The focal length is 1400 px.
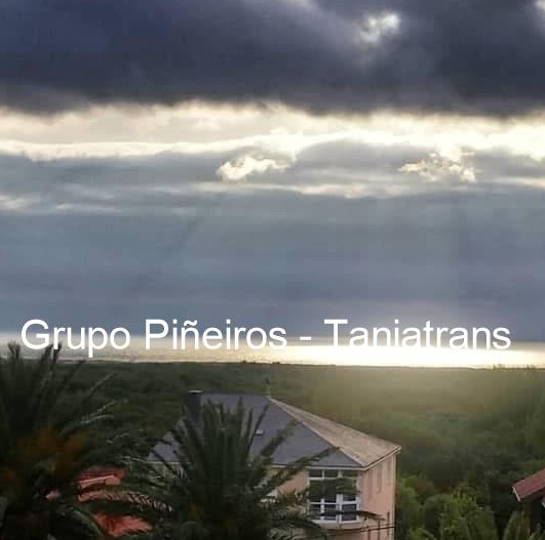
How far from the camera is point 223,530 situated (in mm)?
33725

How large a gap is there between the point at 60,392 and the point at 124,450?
2173mm

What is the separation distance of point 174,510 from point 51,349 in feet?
16.4

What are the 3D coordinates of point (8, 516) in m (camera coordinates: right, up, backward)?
(-6.28, -5.89, -33.13)

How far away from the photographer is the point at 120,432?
115 feet

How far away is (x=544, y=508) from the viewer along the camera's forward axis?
56644 millimetres

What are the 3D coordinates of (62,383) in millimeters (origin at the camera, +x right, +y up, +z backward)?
(-5137, -2784, -34130)

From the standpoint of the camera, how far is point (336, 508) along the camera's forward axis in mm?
59862

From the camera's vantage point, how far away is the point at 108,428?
118 ft

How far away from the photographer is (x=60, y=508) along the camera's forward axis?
1313 inches

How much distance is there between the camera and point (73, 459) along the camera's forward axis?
33544 mm

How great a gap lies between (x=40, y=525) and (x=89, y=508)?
1.55m

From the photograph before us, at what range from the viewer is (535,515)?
6169cm

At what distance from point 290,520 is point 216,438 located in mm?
2723

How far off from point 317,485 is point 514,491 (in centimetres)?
3174

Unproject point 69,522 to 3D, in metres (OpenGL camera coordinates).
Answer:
(-4.88, -6.07, -33.44)

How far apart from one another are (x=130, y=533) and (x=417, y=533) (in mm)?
9374

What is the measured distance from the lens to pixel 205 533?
109ft
